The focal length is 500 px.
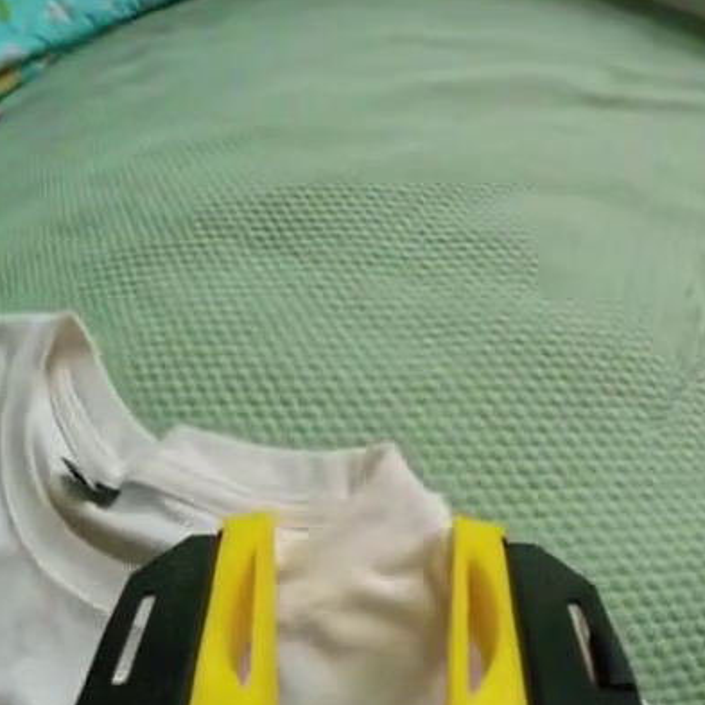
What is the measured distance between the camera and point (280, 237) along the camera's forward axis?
0.306 metres

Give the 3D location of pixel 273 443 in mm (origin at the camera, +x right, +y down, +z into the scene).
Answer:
(-33, 37, 208)

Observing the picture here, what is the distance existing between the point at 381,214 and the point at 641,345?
16.8 centimetres

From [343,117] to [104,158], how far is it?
203 mm

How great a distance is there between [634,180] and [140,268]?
1.166ft

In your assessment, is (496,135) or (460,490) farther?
(496,135)

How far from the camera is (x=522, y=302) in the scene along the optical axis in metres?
0.266

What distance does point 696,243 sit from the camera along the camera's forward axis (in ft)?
1.035

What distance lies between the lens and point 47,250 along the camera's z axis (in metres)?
0.335

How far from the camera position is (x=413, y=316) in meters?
0.260

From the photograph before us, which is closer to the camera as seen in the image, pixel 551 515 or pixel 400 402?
pixel 551 515

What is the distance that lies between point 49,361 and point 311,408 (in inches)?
5.58

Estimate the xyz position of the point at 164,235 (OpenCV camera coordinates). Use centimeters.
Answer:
(-11.8, -8.0, 31.9)

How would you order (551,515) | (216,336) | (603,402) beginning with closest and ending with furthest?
(551,515) → (603,402) → (216,336)

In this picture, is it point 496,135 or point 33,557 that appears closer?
point 33,557

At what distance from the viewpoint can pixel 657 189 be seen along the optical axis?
35.8 centimetres

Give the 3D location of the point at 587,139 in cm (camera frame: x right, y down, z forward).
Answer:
(19.0, -19.4, 40.1)

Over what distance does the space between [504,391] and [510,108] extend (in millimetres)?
317

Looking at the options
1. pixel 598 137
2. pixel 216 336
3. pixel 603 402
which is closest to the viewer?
pixel 603 402

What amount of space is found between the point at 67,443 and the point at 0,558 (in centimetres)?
6.3

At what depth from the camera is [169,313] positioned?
0.273m

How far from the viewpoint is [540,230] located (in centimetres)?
30.8

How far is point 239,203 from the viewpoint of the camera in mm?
333
